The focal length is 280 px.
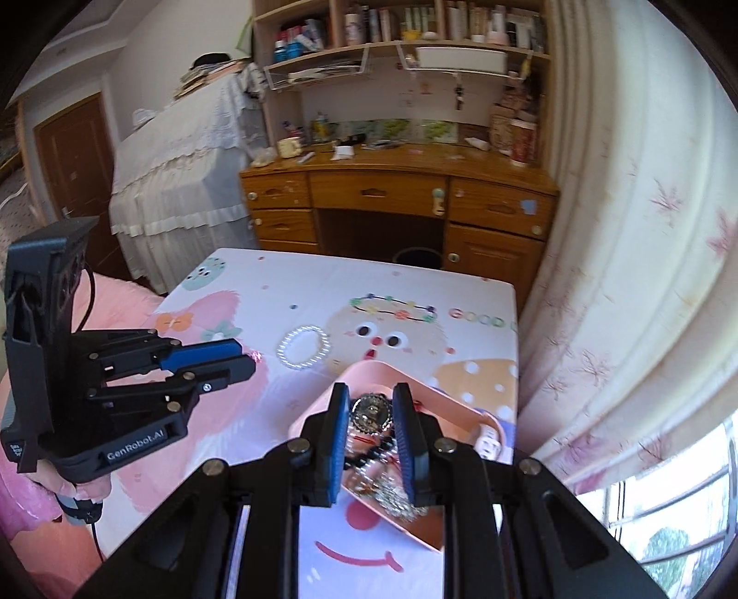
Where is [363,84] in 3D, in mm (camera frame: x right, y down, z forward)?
(-34, -1115, 1008)

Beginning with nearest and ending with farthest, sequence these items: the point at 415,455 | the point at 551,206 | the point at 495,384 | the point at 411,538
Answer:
the point at 415,455 < the point at 411,538 < the point at 495,384 < the point at 551,206

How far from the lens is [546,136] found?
71.3 centimetres

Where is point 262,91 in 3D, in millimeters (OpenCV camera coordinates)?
(-467, -980, 857)

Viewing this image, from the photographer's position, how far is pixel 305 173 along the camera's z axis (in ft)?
2.947

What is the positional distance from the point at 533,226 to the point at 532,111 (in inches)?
22.52

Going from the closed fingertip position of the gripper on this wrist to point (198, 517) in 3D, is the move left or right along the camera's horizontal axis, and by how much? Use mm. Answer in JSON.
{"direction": "left", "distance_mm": 42}

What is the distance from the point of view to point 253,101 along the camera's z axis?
926mm

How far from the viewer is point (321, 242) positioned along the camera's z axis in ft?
3.627

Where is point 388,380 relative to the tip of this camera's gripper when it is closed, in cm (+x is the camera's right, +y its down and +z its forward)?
(1.9, 3.3, 17.6)

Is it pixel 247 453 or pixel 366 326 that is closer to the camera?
pixel 247 453

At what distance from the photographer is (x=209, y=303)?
1.539 feet

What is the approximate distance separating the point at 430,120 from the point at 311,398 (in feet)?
4.247

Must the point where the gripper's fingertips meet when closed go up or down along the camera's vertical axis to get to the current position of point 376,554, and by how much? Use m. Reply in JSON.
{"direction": "down", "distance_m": 0.180}

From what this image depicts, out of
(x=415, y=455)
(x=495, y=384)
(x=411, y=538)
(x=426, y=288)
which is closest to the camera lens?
(x=415, y=455)

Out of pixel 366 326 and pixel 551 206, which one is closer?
pixel 366 326

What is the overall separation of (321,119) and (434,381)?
1380 mm

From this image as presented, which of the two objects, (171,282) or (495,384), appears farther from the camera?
(171,282)

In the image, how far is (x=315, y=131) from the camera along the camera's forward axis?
118.2 centimetres

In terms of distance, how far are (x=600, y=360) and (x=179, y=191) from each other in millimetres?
1641

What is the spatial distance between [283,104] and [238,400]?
136.0 cm

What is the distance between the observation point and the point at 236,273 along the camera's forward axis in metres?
0.533

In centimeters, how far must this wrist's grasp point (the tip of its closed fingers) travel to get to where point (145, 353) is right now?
14.7

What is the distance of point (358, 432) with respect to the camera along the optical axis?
0.920ft

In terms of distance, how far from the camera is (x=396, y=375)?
0.954 ft

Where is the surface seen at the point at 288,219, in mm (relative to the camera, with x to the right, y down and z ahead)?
(-331, -401, 1067)

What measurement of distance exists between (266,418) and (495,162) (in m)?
1.017
